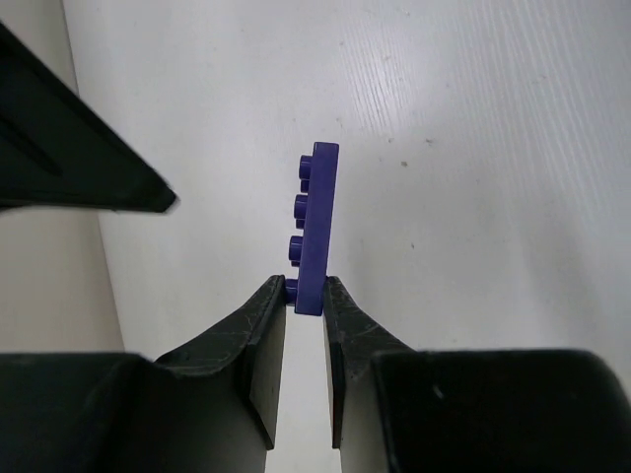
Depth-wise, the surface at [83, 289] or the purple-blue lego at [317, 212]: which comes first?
The purple-blue lego at [317, 212].
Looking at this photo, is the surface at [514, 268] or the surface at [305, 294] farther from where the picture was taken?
The surface at [514, 268].
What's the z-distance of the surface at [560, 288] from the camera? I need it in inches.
Approx. 11 inches.
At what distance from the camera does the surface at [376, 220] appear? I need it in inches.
Approx. 14 inches.
